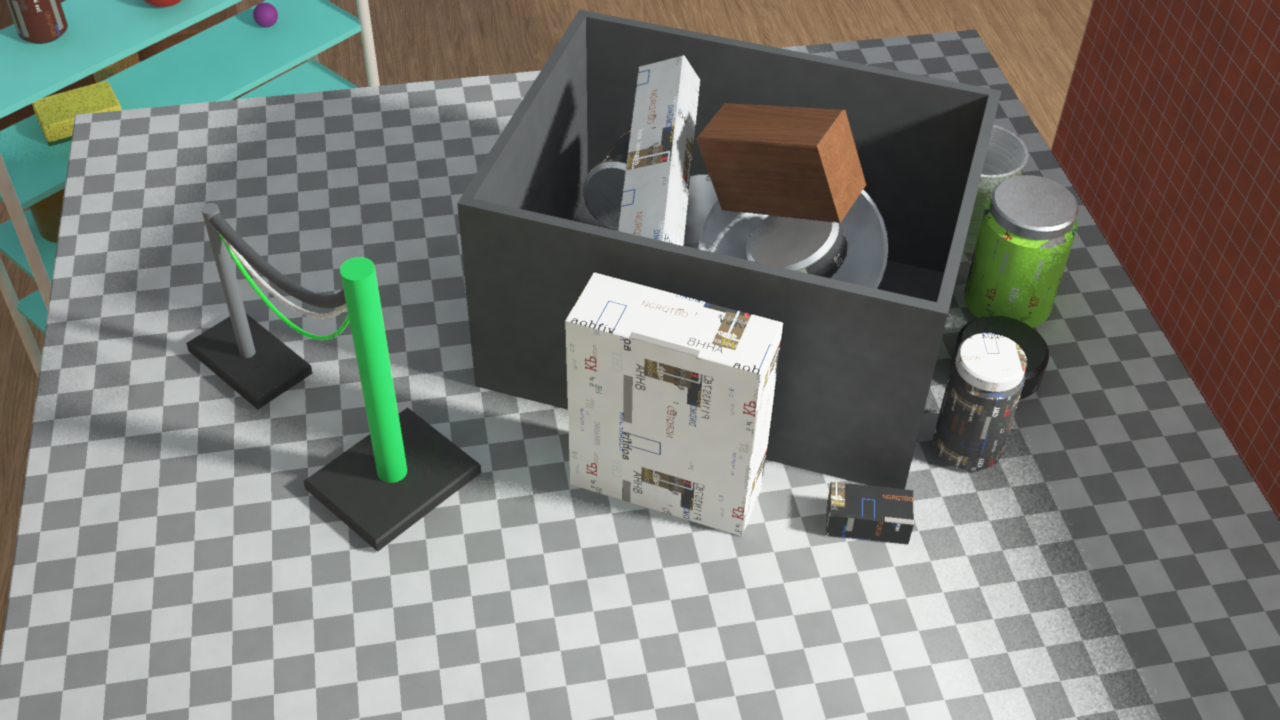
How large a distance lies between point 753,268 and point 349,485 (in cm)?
39.5

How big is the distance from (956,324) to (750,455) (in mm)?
356

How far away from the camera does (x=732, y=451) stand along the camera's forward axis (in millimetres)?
1129

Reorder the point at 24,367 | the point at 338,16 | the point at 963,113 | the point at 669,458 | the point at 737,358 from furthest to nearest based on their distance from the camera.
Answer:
1. the point at 24,367
2. the point at 338,16
3. the point at 963,113
4. the point at 669,458
5. the point at 737,358

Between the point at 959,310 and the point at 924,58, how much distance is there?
0.428 metres

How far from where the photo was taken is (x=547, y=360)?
125.8cm

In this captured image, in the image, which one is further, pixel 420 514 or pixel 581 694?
pixel 420 514

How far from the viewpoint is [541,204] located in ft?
4.425

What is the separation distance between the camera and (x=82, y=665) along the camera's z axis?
1.106 metres

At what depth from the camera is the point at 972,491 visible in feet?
4.067

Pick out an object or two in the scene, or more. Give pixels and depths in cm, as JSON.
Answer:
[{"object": "can", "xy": [799, 245], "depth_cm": 122.8}]

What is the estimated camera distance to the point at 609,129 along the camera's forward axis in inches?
56.38

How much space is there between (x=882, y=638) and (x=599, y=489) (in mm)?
270

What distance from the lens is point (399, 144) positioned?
156.0 cm

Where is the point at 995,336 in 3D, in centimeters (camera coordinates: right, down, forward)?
(30.0, -2.0, 120.3)

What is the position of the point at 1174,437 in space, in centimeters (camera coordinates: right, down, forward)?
(48.3, 7.0, 128.7)

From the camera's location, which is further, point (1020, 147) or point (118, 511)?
point (1020, 147)

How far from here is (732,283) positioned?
1.123 meters
